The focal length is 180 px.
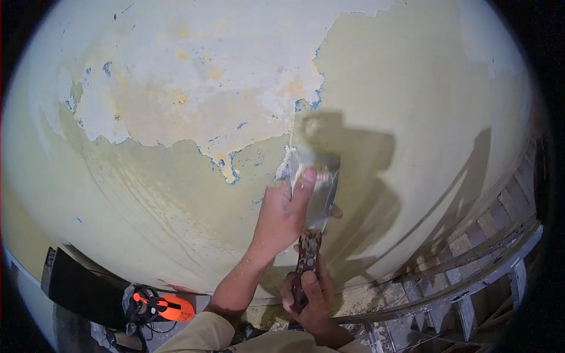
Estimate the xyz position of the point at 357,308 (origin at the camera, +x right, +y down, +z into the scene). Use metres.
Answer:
(0.669, 1.022, 1.033)

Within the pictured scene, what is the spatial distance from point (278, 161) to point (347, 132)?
9.1 cm

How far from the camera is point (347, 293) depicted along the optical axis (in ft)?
3.700

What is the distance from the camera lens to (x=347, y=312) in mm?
1025

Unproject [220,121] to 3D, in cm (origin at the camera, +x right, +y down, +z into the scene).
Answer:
(-5.3, -5.8, 17.4)

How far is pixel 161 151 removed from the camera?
188 mm

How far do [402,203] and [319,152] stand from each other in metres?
0.278

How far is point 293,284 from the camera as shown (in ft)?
0.662

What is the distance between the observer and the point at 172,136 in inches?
6.98

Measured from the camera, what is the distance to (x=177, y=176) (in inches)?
8.65

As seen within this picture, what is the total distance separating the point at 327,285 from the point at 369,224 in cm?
22.7

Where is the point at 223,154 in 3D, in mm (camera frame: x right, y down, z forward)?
(-56, -28, 203)

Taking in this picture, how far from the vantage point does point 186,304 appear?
0.602m

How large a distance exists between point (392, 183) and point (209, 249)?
1.332 ft

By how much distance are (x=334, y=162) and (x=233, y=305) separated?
0.291 meters

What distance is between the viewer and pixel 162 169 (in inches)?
8.25

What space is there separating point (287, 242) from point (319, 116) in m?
0.141

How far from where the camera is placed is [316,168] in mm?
210
